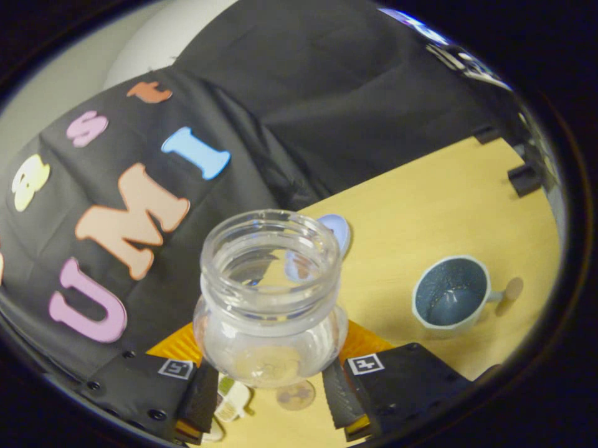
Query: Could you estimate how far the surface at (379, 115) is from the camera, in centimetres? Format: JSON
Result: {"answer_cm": 60.4}
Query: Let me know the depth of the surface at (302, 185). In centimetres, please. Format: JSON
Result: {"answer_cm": 91.7}
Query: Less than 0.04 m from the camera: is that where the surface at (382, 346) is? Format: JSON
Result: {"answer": false}
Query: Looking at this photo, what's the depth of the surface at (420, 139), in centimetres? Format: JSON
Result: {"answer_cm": 59.2}
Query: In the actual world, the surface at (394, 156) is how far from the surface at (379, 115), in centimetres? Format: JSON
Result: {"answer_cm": 20.1}
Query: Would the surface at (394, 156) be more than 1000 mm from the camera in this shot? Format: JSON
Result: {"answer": false}
